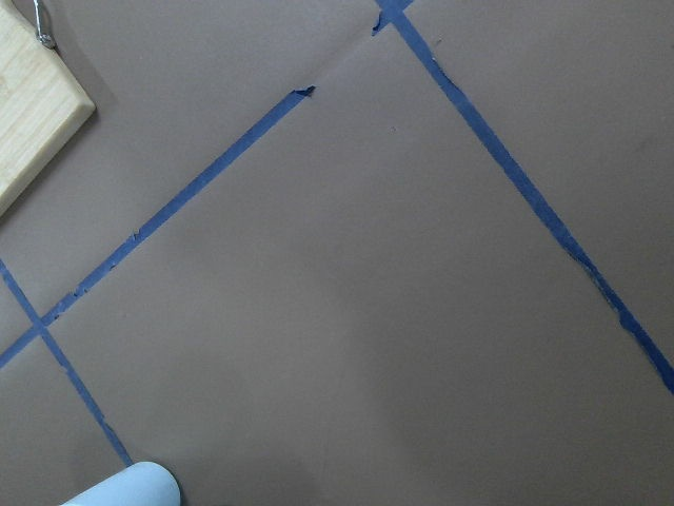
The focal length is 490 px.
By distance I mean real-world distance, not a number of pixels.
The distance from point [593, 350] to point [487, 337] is 6.7 centimeters.
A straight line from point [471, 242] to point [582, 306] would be 8.1 centimeters long.
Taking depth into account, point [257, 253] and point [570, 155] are 22.7 centimeters apart.
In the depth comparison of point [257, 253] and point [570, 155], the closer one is point [570, 155].
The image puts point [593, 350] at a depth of 31.7 centimeters.
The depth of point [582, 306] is 31.6 centimeters.
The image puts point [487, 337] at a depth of 33.4 centimeters.
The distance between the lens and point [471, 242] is 33.1 centimeters.
